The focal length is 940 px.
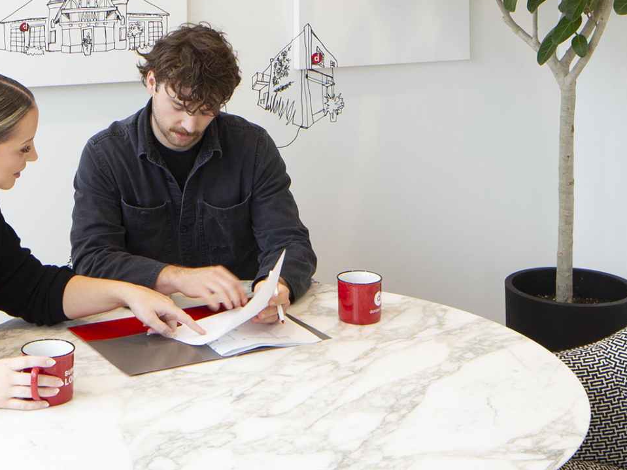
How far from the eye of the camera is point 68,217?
2.85 m

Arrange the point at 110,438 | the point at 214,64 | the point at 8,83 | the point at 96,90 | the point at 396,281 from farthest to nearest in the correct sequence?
the point at 396,281, the point at 96,90, the point at 214,64, the point at 8,83, the point at 110,438

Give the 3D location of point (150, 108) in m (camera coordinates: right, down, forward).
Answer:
(-0.41, -0.32, 2.34)

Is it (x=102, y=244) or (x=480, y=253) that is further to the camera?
(x=480, y=253)

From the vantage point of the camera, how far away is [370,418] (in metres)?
1.50

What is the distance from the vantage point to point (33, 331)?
6.18 feet

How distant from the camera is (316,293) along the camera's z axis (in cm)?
216

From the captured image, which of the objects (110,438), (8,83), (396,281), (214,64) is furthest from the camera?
(396,281)

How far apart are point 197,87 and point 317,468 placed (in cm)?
107

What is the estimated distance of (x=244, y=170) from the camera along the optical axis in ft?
7.90

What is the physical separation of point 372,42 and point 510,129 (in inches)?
27.8

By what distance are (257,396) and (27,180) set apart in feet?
4.92

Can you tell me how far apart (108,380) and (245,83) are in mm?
1667

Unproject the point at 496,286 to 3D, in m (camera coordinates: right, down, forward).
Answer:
(0.70, 0.20, 3.77)

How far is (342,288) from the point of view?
1927 millimetres

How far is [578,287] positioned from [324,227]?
867 mm

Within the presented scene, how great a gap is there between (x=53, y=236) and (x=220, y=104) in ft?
3.03

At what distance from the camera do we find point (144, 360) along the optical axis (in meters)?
1.70

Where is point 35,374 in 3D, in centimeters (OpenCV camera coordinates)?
(-43, 22, 144)

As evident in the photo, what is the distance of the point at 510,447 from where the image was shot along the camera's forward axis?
4.67 feet

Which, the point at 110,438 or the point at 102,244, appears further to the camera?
the point at 102,244

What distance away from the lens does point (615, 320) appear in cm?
293

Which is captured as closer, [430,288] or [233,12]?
[233,12]
